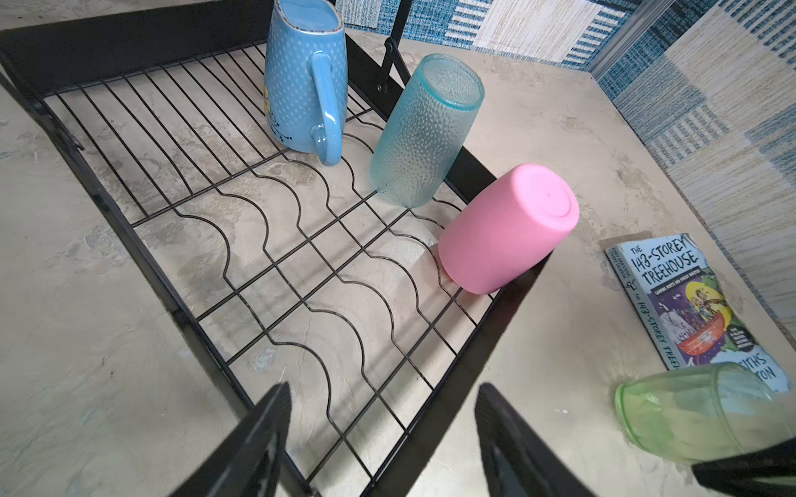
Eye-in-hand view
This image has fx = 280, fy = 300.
1. Say whether the arm needs to shift left or right to align with the handle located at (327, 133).
left
2. Does aligning the hand with the dish rack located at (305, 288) involve moving right? (yes/no)
no
3. Is the blue mug to the gripper's left or to its right?
left
4. What is the translucent green cup located at (703, 413)'s position relative to the fingertips, in the tool frame?
right: 25.4 cm, down: 12.7 cm and forward: 7.8 cm
5. Is the dish rack beyond where the jaws end up after a 30 cm advance along their pointing direction? (yes/no)
no
6. Would the handle remain out ahead of the end effector after it moves 34 cm forward? (yes/no)
no
7. Estimate the camera's range to the blue mug.
23.9 cm
